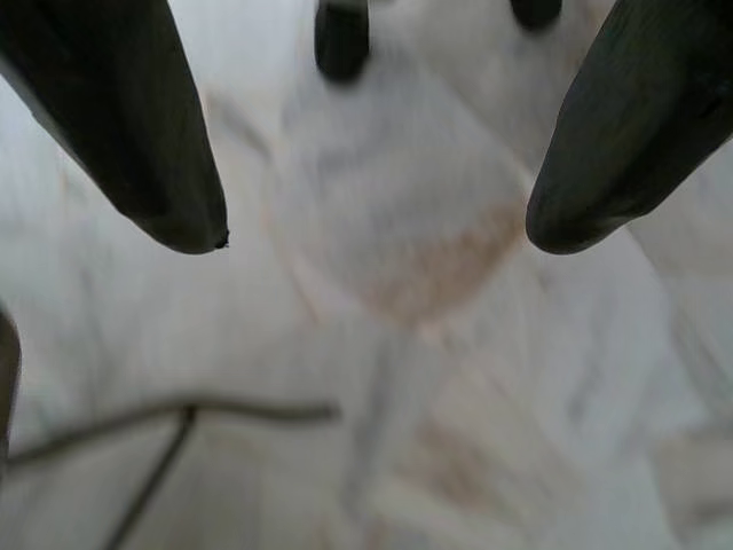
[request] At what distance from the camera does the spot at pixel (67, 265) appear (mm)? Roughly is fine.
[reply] 651 mm
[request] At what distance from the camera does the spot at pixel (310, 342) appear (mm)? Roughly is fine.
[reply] 714 mm
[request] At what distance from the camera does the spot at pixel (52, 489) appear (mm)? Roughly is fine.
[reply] 781 mm
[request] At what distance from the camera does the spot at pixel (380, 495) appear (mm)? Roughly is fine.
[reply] 829 mm
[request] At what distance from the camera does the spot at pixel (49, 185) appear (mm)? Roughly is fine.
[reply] 626 mm
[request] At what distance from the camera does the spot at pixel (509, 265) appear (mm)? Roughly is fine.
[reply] 716 mm
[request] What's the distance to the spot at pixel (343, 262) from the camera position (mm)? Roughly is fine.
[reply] 686 mm
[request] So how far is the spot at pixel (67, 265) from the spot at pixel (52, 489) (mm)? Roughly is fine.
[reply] 420 mm
